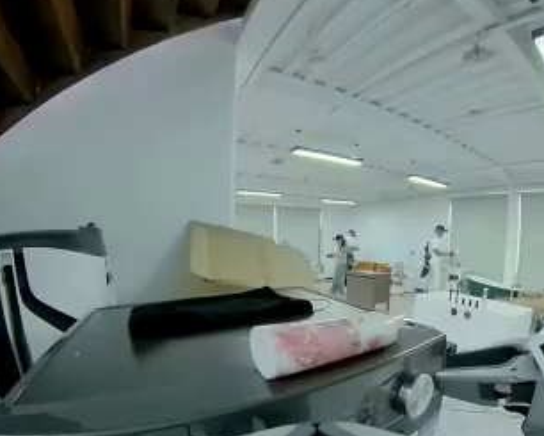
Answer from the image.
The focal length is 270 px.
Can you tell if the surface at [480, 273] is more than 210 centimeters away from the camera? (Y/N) Y.
